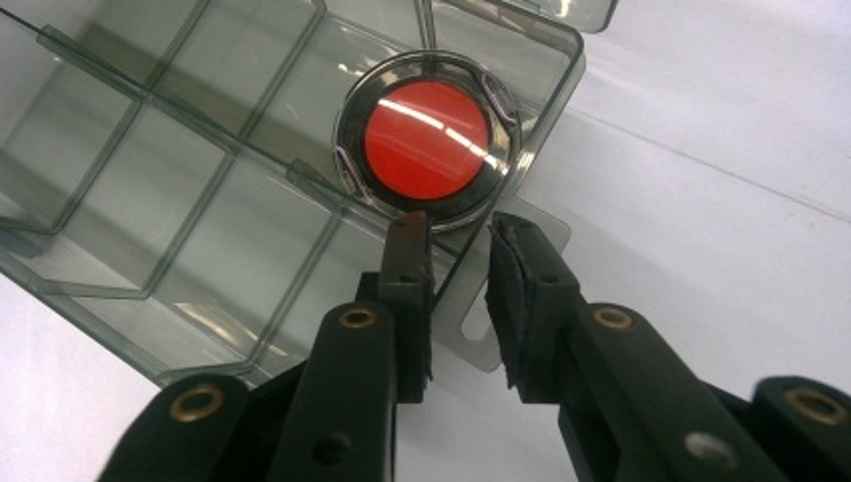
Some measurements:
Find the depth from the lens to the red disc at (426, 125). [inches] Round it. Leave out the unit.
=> 5
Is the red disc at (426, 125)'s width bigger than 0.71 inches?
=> Yes
